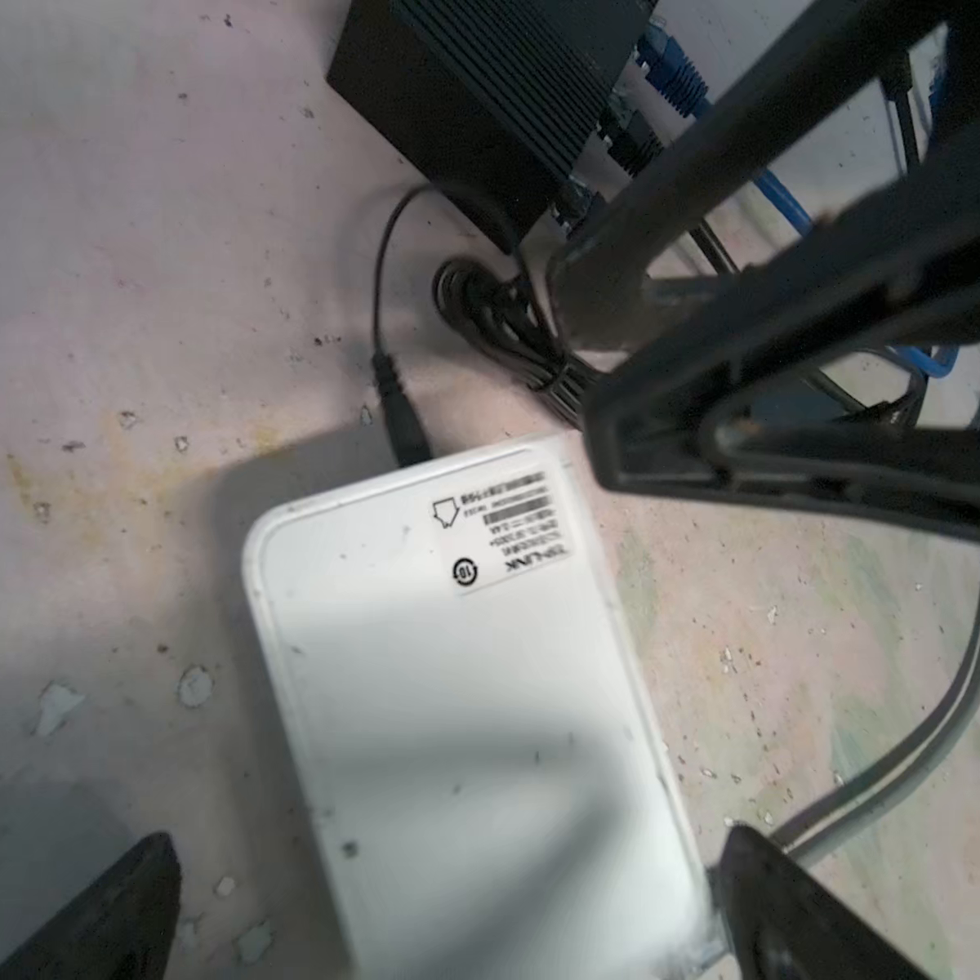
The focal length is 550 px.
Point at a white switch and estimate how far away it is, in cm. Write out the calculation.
Pixel: (479, 705)
Opposite edges: (302, 792), (647, 692)
Size in the image = sqrt((647 - 302)^2 + (792 - 692)^2) = 359 px
Actual size: about 7.0 cm
Depth = focal length * actual size / size in the image = 550 * 7.0 / 359 = 10.7 cm
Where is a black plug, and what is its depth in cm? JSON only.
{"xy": [403, 429], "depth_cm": 14.0}
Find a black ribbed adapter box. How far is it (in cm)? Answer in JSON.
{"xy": [479, 92], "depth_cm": 13.8}
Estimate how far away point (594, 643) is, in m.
0.11
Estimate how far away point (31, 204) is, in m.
0.11
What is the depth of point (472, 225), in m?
0.17
